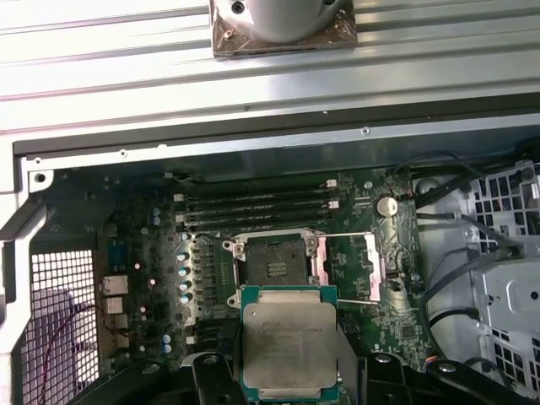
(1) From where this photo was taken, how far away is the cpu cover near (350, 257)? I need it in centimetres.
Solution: The depth is 32.9 cm.
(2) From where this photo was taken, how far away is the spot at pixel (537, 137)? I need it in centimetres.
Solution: The depth is 26.4 cm.
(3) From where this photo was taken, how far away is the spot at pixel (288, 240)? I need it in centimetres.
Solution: The depth is 33.0 cm.
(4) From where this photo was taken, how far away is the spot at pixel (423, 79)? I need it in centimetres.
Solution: The depth is 36.1 cm.
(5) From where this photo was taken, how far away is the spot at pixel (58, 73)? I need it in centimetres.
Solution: The depth is 37.0 cm.
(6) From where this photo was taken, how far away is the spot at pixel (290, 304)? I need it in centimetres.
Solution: The depth is 16.0 cm.
